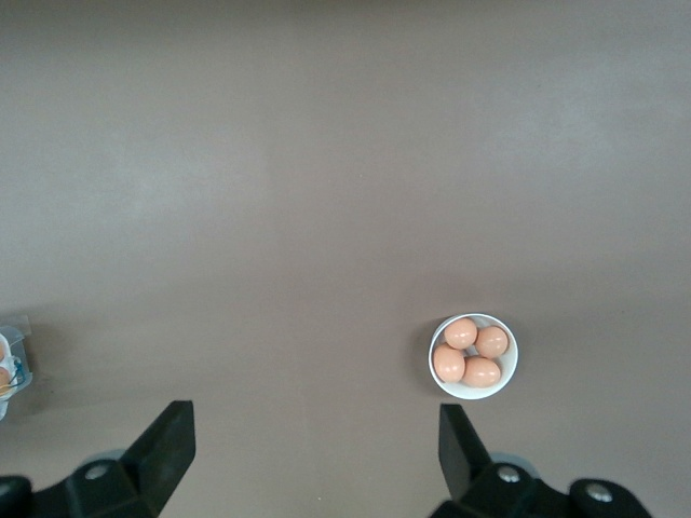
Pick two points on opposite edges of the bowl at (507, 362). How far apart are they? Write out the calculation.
Real size: about 11.5 cm
Opposite edges: (473, 313), (473, 398)
Size in the image = 398 - 313 = 85 px
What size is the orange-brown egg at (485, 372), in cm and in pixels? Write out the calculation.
Real size: about 4.5 cm
Opposite edges: (466, 370), (500, 375)
Size in the image = sqrt((500 - 466)^2 + (375 - 370)^2) = 34 px
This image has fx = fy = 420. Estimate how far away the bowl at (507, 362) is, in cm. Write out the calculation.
Depth = focal length * real size / size in the image = 420 * 11.5 / 85 = 56.8 cm
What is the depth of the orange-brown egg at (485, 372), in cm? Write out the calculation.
Depth = focal length * real size / size in the image = 420 * 4.5 / 34 = 55.6 cm
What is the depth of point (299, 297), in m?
0.59
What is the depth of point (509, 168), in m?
0.57
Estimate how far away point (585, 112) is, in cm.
55.7
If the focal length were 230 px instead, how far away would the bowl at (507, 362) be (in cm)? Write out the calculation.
Depth = focal length * real size / size in the image = 230 * 11.5 / 85 = 31.1 cm
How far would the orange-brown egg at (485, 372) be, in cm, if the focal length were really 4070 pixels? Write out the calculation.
Depth = focal length * real size / size in the image = 4070 * 4.5 / 34 = 538.7 cm
